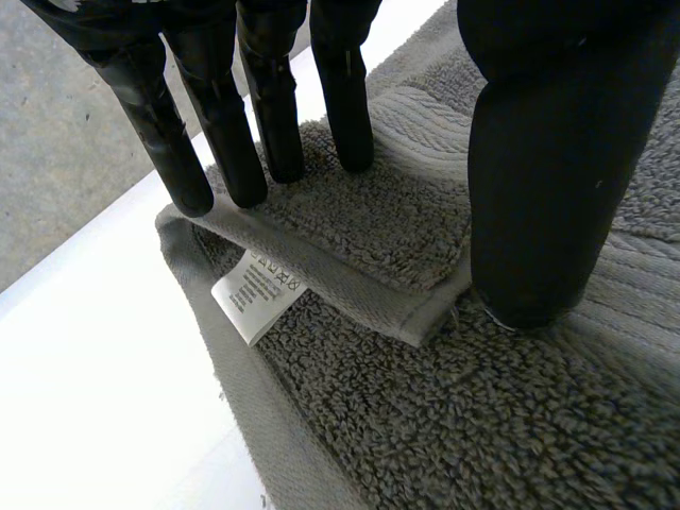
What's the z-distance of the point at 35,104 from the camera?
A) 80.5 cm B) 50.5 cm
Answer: B
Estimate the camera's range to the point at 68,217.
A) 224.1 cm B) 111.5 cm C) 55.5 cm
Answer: C
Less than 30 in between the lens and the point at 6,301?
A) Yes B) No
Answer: A
